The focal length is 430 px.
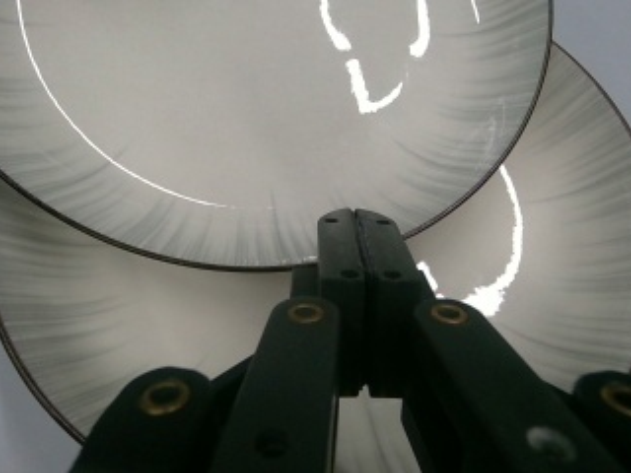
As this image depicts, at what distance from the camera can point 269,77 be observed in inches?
6.25

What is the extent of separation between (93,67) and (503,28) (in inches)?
5.53

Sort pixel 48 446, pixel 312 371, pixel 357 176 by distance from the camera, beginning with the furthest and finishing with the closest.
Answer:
pixel 357 176 > pixel 48 446 > pixel 312 371

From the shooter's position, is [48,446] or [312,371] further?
[48,446]

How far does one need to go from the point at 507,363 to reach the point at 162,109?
133 millimetres

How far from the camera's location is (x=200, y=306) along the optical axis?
0.130 metres

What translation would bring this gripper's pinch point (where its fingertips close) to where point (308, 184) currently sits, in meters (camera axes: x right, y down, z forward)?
(-0.012, -0.024, 0.028)

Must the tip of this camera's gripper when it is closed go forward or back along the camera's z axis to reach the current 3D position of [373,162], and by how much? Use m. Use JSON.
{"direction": "forward", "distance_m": 0.034}

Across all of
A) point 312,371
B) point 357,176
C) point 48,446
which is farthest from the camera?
point 357,176

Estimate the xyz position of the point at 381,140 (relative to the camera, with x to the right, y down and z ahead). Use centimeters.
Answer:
(2.3, -3.4, 15.1)

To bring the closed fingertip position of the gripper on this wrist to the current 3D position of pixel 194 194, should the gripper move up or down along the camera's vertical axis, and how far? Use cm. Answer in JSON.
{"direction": "up", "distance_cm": 2.0}

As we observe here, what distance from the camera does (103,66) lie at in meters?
0.142

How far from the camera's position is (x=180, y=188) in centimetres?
13.5

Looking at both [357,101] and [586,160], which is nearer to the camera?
[586,160]

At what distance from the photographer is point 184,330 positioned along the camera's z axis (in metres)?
0.127

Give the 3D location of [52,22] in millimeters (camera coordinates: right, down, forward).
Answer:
(-84, -68, 137)

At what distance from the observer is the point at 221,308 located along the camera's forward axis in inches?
5.10

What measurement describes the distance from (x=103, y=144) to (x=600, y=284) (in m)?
0.150

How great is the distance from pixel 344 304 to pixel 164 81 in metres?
0.116

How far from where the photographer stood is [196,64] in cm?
15.6

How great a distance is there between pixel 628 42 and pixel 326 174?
18.6 centimetres

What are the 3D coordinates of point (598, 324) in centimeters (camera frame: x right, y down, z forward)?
(7.2, 2.2, 10.8)

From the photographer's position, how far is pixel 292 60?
0.528ft

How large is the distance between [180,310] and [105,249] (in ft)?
0.091

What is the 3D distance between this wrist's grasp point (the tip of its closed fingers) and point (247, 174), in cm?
5.1

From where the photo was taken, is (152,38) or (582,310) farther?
(152,38)

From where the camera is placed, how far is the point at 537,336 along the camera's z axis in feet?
0.383
